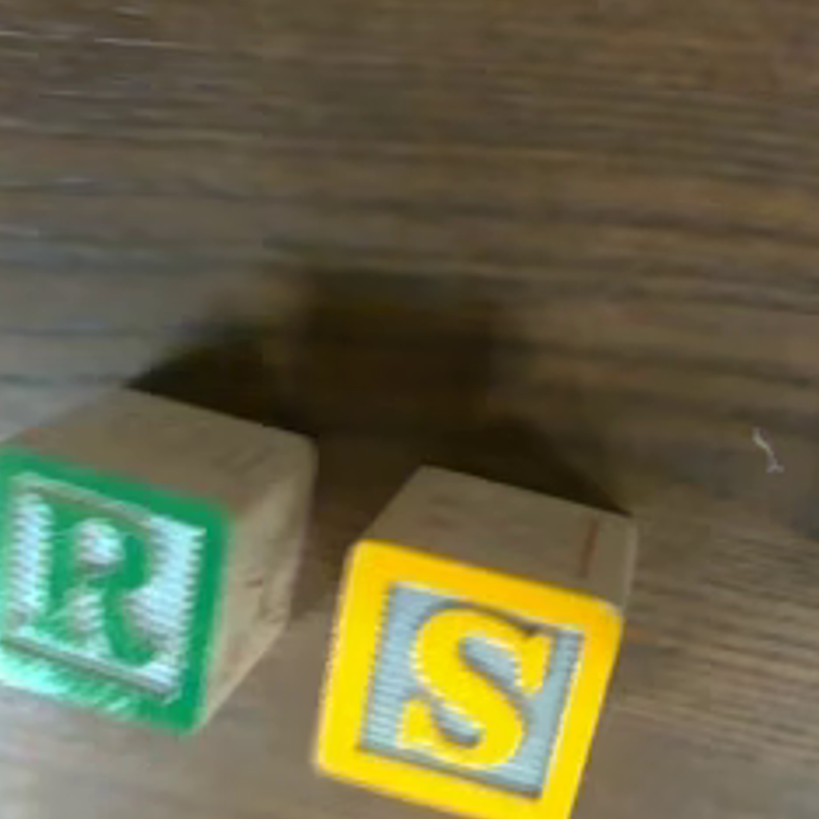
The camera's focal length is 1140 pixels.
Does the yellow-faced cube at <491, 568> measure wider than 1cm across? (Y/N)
Y.
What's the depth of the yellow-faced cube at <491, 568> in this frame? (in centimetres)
12.4cm.
